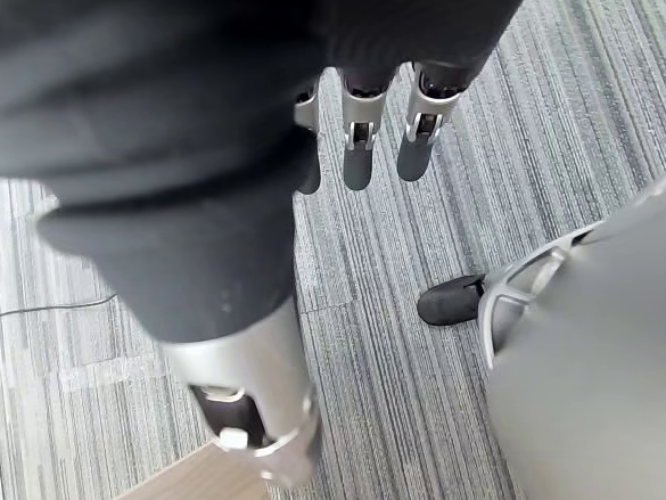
How far does the spot at pixel [399, 499] lie from the point of view of this shot, in inches? Reply in plain English.
Depth: 23 in.

quick q: the spot at pixel [302, 319] under 15 in from the cam? (Y/N)
N.

What's the distance to the spot at pixel [516, 246] from the camera position, in inches? Reply in plain English.
Estimated at 22 in.

Tell me the distance from the viewpoint to the spot at pixel [252, 456]. Answer in inches. Reply in plain English.
About 3 in from the camera.

How far away from the viewer does the spot at pixel [558, 202] sit, in inches? Reply in plain English.
21 in.

Work out how far the spot at pixel [397, 384] is from the camera's viewpoint. Answer in inches. Reply in plain English.
Close to 23 in.

The spot at pixel [403, 230] is how far from the camera, in inches? Reply in plain English.
The depth is 24 in.

